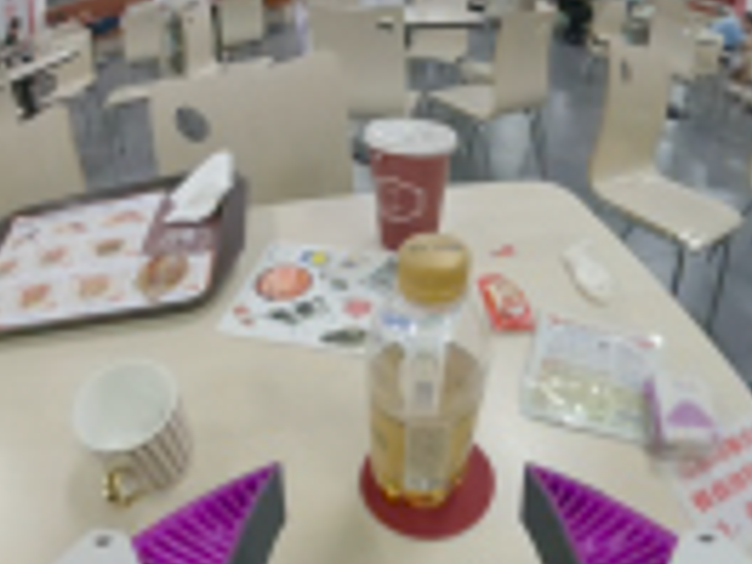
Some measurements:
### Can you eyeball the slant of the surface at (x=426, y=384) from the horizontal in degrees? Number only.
73

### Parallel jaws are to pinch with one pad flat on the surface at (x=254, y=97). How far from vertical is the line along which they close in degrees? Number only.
74

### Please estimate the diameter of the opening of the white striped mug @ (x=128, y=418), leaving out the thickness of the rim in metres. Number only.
0.07

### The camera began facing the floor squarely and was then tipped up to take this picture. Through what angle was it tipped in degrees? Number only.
53

